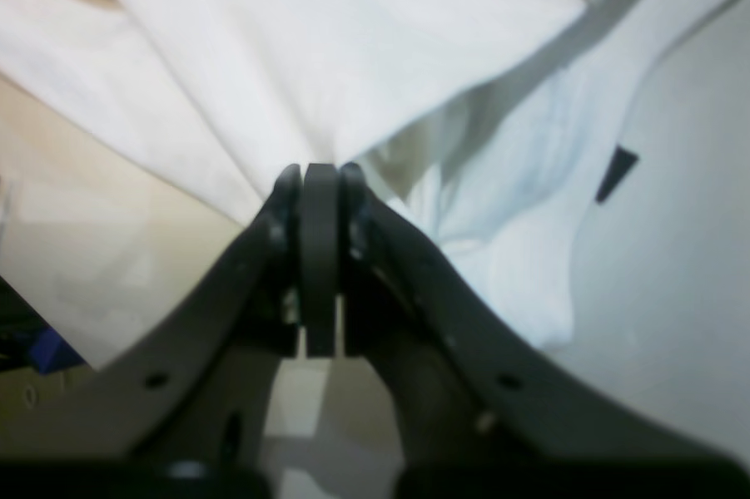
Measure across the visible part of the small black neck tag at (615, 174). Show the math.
Real size ≈ 2.2 cm
Edges: (601, 203), (628, 150)
Apparent size = √((628 - 601)² + (203 - 150)²) = 59 px
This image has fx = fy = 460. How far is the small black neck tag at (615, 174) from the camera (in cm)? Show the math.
Distance = focal length · real size / apparent size = 460 · 2.2 / 59 = 17.2 cm
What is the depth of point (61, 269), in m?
0.252
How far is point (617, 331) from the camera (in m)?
0.170
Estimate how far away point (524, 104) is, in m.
0.163
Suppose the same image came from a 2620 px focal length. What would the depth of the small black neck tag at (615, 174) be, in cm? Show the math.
Distance = focal length · real size / apparent size = 2620 · 2.2 / 59 = 97.7 cm
